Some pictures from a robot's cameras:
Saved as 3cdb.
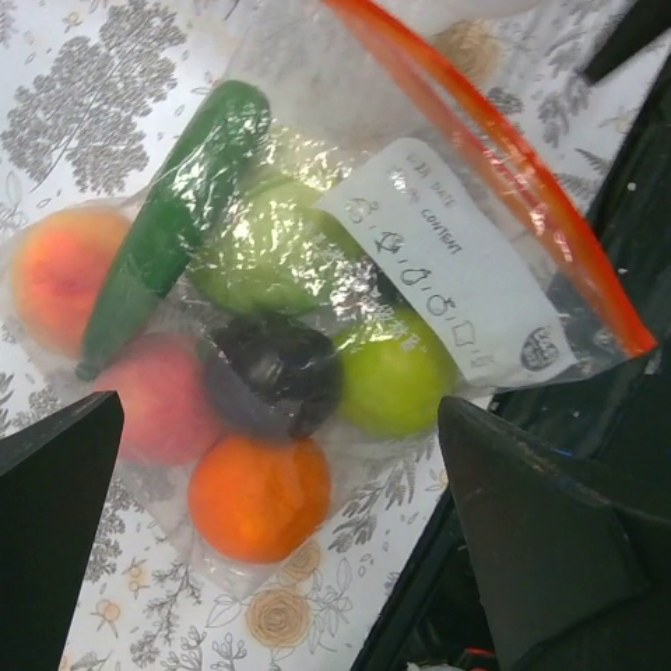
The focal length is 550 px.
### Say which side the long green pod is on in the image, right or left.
left

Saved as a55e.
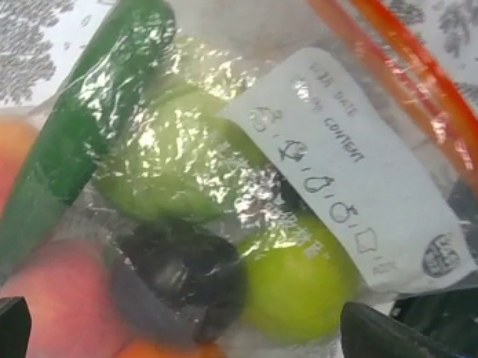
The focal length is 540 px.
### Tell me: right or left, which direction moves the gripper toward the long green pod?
left

